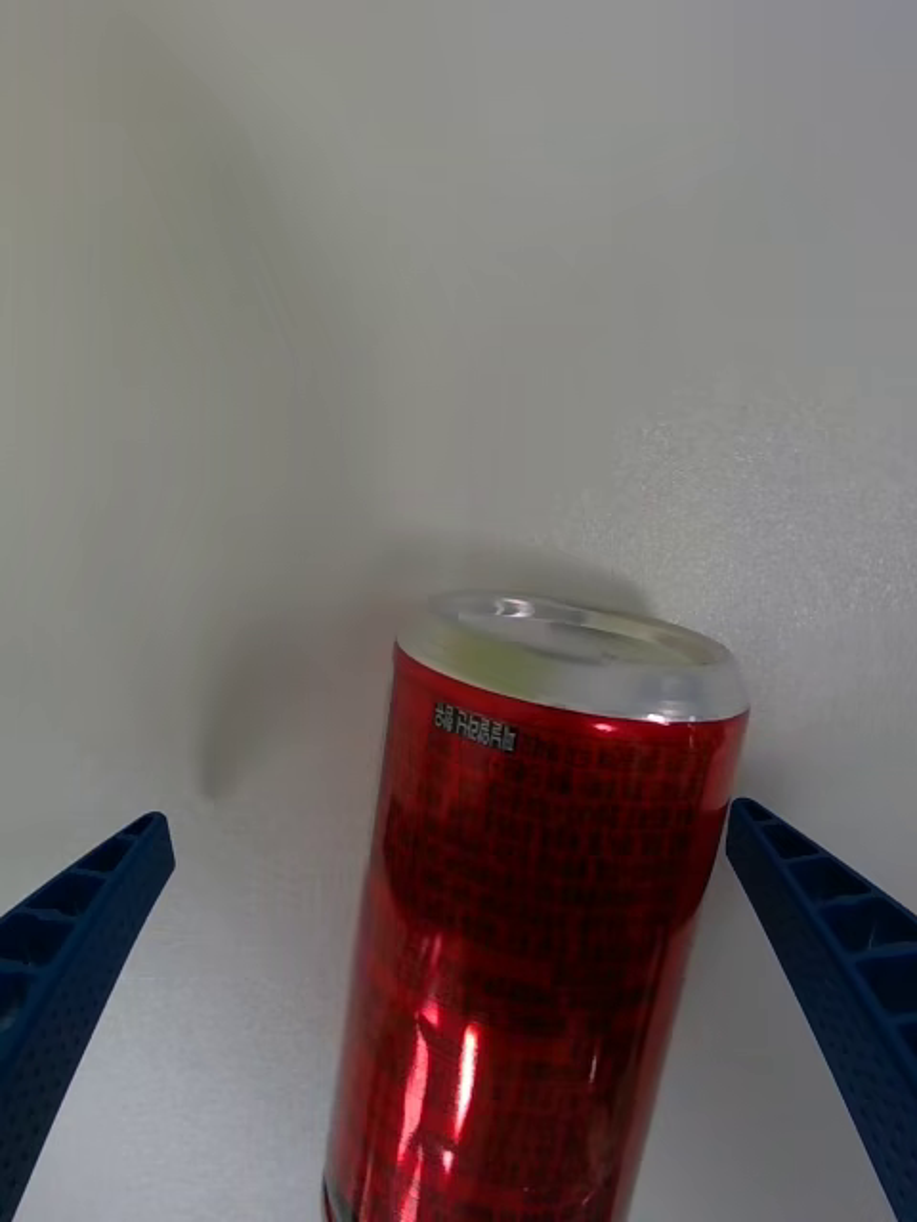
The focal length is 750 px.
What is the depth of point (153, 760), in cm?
14.7
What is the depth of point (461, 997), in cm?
10.0
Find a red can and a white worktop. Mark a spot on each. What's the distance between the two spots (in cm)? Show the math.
Red can: pixel (537, 919), depth ≈ 9.5 cm
White worktop: pixel (575, 285), depth ≈ 12.8 cm
Offset in the image plane ≈ 9.6 cm
Depth offset = 12.8 − 9.5 = 3.3 cm
Distance = √(offset in the image plane² + depth offset²) = √(9.6² + 3.3²) = 10.2 cm
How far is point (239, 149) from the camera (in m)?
0.13
